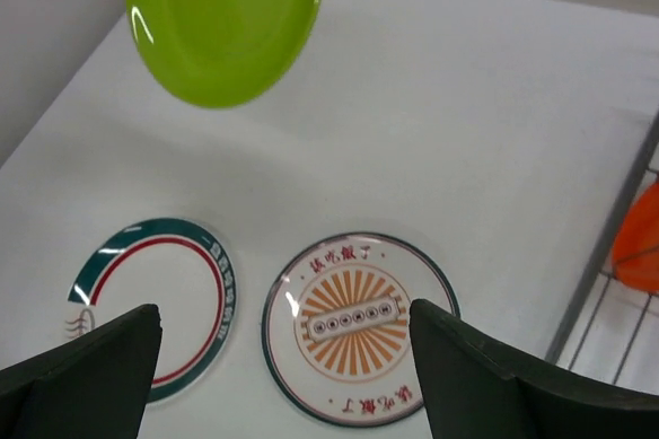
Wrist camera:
| remaining fingertip advance to the lime green plate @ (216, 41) | 189 mm |
| lateral correction for the lime green plate | left |
